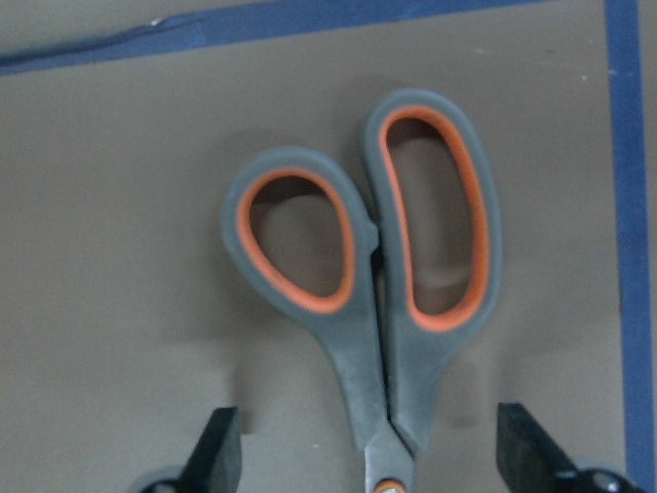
- How far is point (10, 468) from where the picture was taken in meters?
- About 0.150 m
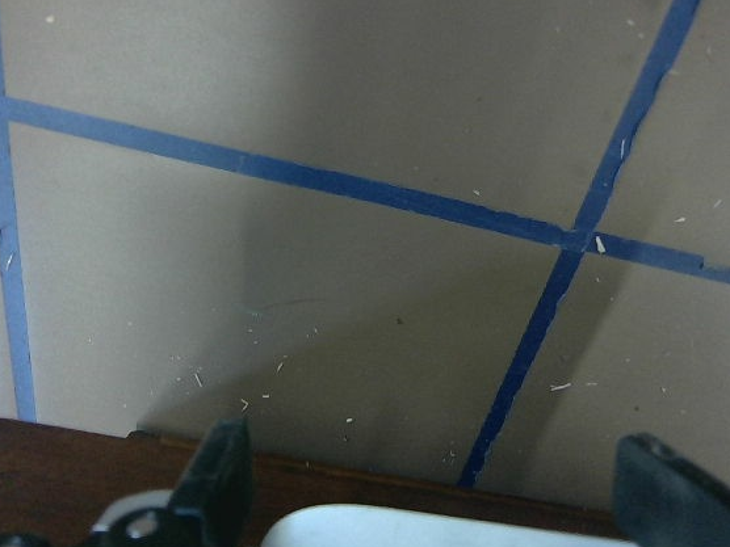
- How far is point (63, 527) from where the picture was taken in meters?
- About 0.250 m
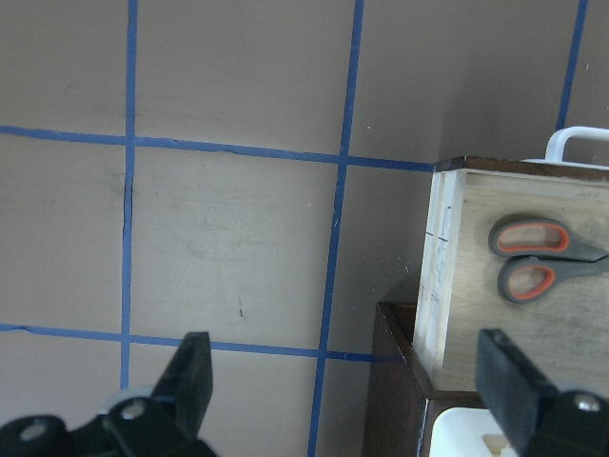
- How far is point (349, 73) from where the picture was taken in meters?
- About 0.486 m
